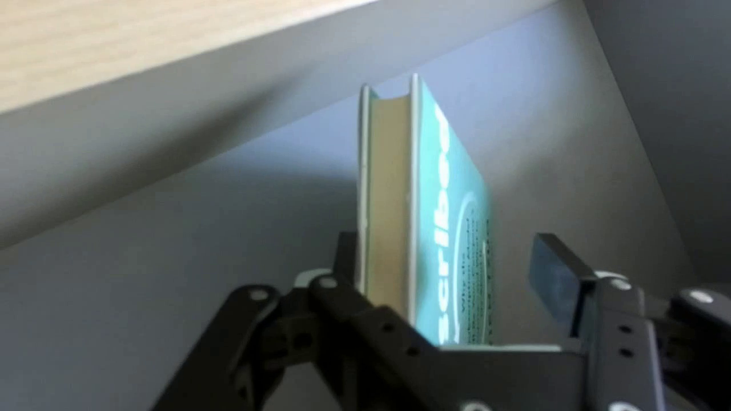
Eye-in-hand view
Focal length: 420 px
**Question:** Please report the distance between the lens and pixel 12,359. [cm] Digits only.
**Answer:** 21.3

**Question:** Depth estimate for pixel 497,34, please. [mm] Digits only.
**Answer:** 436

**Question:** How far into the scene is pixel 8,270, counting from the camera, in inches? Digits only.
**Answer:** 8.5

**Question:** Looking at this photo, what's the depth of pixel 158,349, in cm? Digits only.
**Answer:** 24.7

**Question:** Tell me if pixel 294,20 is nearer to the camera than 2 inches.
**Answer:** No

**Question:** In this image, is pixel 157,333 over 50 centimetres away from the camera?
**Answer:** No

